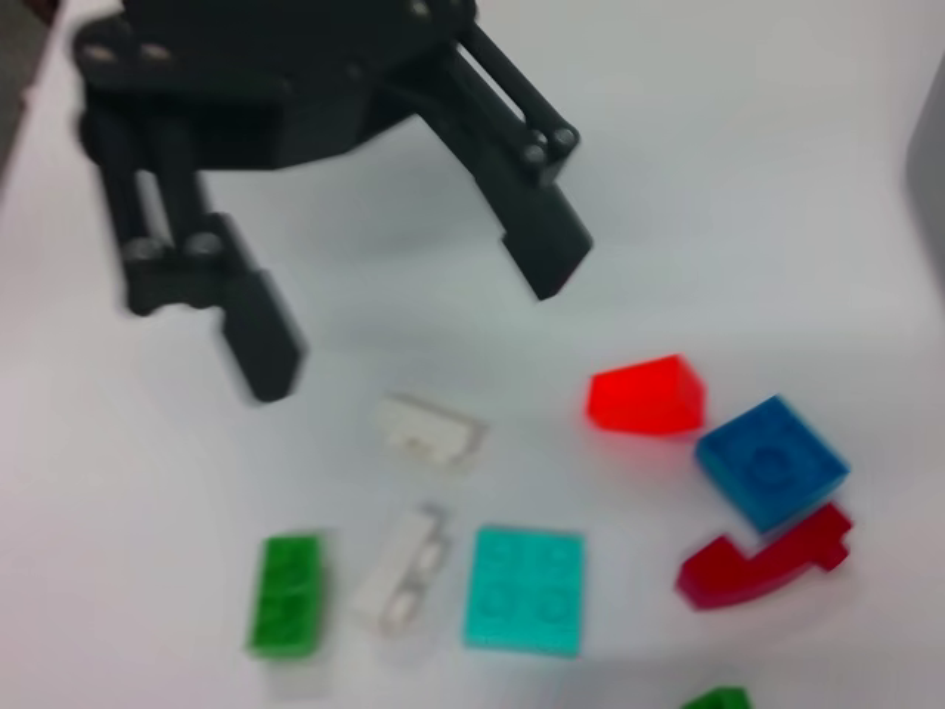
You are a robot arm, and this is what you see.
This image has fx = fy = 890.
### Would nudging the camera rightward bring the blue block at column 770, row 464 closer to the middle of the view?
Yes.

### For an observer opposite the camera and looking at it, does the green block at column 290, row 591 appear to the left of the blue block at column 770, row 464?
No.

### The green block at column 290, row 591 should sit in the middle of the final image. Trimming is not allowed, only adding canvas: which side, right or left?
Left.

### With pixel x increasing to the right, is the image centre's x minus the red block at column 651, row 398's x-coordinate positive or negative?
Negative.

